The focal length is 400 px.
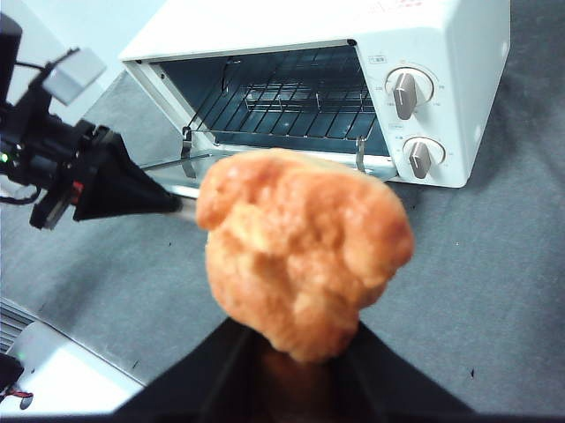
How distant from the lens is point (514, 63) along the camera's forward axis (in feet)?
1.568

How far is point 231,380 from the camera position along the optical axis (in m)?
0.082

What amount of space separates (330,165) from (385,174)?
0.338m

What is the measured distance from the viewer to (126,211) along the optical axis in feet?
1.293

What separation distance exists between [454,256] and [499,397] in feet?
0.403

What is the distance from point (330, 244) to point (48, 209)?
1.219 ft

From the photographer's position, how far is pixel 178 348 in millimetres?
442

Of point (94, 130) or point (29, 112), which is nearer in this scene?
point (29, 112)

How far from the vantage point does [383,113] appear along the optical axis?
1.109ft

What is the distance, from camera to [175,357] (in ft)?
1.436

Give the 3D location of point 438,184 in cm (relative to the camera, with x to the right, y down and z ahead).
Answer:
(14.5, -2.5, 39.0)

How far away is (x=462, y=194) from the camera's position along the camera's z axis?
408 millimetres

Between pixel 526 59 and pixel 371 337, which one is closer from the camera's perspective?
pixel 371 337

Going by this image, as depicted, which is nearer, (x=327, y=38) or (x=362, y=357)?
(x=362, y=357)

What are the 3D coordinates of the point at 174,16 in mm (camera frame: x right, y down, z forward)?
(-129, -218, 449)

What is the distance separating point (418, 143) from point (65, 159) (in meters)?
0.313

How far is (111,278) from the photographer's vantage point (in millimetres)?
553
